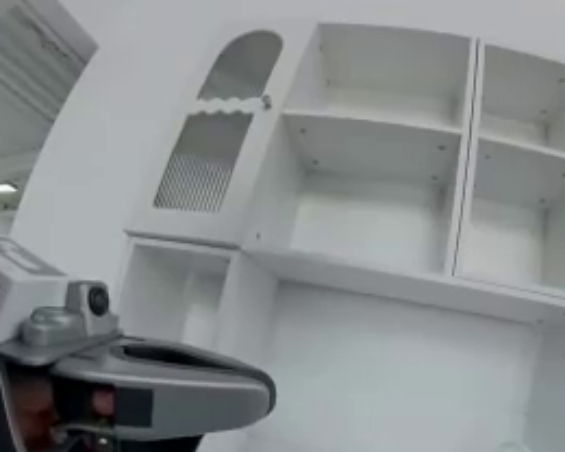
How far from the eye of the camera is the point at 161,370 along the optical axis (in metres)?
0.145

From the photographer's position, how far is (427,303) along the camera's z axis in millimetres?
713

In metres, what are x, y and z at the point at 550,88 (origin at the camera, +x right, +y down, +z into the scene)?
(0.665, -0.422, 0.703)

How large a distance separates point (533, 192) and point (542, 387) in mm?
484

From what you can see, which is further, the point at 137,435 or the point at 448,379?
the point at 448,379

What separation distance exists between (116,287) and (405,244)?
2.256 ft

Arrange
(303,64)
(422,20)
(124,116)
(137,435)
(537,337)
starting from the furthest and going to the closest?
(124,116), (422,20), (303,64), (537,337), (137,435)

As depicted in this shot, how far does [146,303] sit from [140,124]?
0.797 meters

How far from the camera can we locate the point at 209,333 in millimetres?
867

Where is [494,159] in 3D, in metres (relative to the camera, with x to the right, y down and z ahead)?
(0.444, -0.170, 0.638)

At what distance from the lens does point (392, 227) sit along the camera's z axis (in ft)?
2.720

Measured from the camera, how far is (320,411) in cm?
71.5

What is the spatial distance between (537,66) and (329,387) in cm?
97.6

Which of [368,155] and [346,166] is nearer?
[368,155]

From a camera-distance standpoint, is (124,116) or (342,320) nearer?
(342,320)

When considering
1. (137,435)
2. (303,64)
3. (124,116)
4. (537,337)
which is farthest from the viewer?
(124,116)

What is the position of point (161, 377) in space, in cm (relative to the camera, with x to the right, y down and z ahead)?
(-5.7, 6.3, 13.8)

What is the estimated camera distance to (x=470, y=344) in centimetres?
66.4

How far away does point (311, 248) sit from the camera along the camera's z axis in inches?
34.35

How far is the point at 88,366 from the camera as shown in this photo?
0.460 ft

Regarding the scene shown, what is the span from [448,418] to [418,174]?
0.618m

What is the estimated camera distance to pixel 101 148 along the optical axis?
1355mm

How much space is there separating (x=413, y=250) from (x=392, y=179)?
8.07 inches
